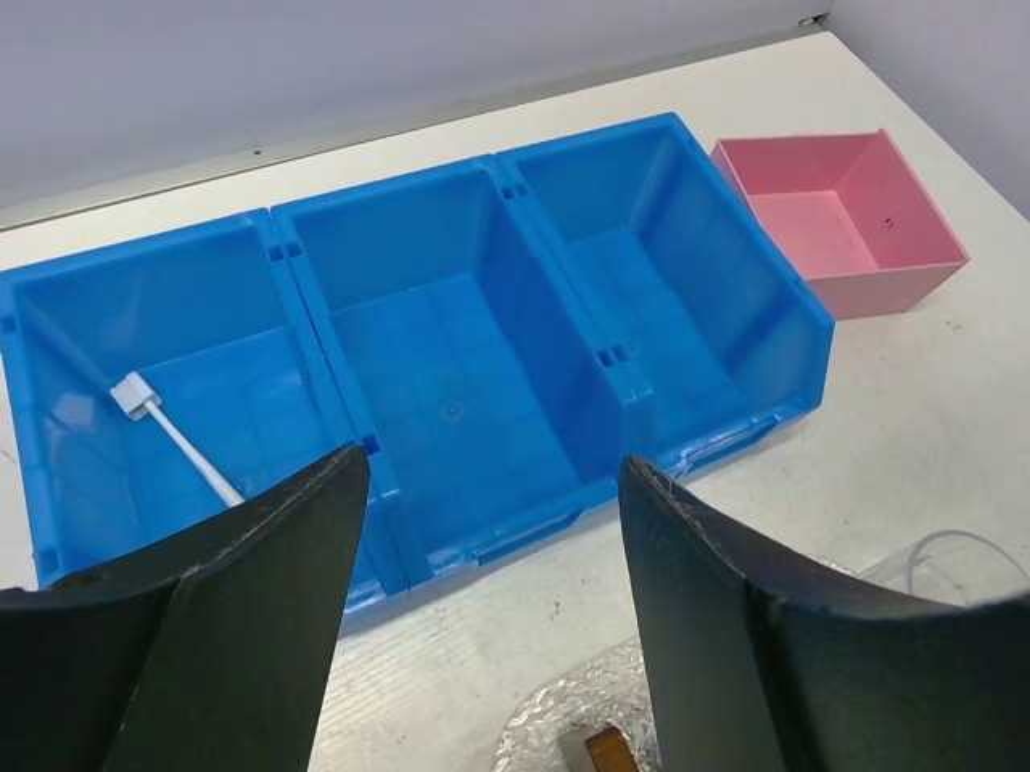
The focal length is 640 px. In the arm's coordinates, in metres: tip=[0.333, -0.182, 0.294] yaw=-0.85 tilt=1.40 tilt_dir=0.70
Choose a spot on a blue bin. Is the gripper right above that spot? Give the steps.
Blue bin: pixel (702, 309)
Where the gripper would land: (444, 641)
Gap right in the image ≈ 0.186 m
Gap up in the image ≈ 0.251 m
Image right, in the arm's axes = (cos(yaw), sin(yaw)) = (cos(-0.85), sin(-0.85)) = (0.660, -0.751)
Image up, in the arm's axes = (-sin(yaw), cos(yaw)) = (0.751, 0.660)
Move = gap right · image right + gap up · image up = 0.186 · (0.660, -0.751) + 0.251 · (0.751, 0.660) = (0.311, 0.026) m
Goal = tip + move = (0.333, -0.182) + (0.311, 0.026) = (0.644, -0.156) m
Length of the move = √(0.311² + 0.026²) = 0.312 m
Lined up (within 0.02 m)? 0.312 ≥ 0.02, so no
